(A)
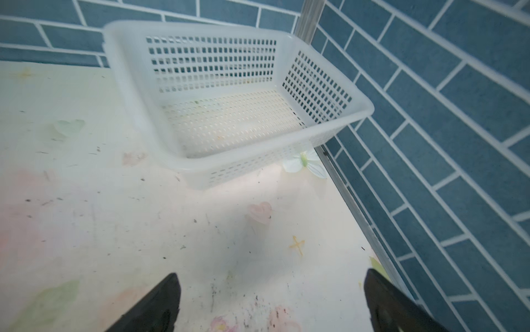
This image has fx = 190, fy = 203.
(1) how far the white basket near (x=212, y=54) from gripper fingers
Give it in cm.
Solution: 37.1 centimeters.
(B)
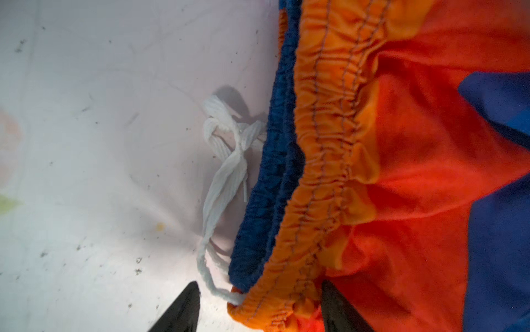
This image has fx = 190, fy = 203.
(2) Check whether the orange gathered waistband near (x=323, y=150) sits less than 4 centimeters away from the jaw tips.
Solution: No.
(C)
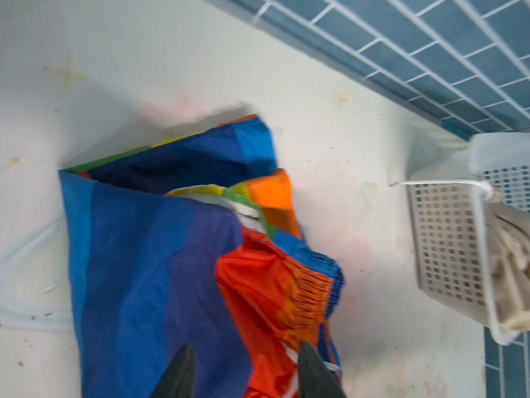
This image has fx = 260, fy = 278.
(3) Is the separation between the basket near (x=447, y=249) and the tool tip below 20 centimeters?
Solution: No.
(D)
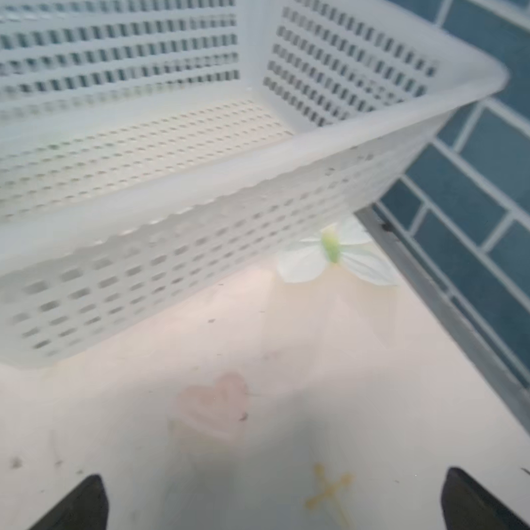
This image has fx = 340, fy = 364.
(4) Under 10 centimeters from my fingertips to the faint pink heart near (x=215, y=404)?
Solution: Yes.
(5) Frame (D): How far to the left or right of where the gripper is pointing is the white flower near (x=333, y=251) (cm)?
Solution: Right: 5.2 centimeters.
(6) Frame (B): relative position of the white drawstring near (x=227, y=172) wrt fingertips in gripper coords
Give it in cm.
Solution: Left: 1.8 centimeters / up: 4.0 centimeters / forward: 4.1 centimeters.
